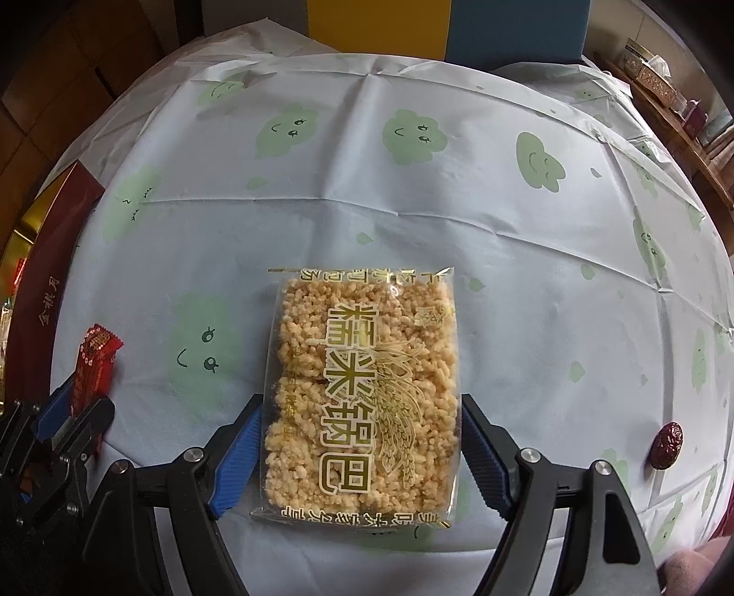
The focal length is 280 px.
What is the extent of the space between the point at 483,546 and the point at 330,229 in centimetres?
17.7

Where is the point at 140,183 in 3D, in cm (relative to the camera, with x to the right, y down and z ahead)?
(-18.1, -11.3, 15.9)

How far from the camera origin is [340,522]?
0.08 meters

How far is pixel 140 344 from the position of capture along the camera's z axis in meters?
0.12

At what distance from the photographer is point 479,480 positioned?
7.9 centimetres

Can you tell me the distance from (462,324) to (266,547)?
0.464ft

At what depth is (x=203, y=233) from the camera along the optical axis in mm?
143

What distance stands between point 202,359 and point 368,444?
0.09m

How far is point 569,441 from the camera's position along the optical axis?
0.10m

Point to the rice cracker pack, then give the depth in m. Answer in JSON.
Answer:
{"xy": [363, 390], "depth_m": 0.097}

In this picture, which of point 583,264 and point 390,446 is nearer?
point 390,446

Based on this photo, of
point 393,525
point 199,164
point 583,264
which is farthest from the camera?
point 199,164

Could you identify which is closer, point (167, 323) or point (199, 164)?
point (167, 323)

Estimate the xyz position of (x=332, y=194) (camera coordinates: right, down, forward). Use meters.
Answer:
(-0.016, -0.070, 0.146)

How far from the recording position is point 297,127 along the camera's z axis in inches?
6.56

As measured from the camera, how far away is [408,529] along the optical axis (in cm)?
9.7

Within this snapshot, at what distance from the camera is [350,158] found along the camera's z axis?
0.15m

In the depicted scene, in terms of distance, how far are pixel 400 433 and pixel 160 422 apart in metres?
0.12
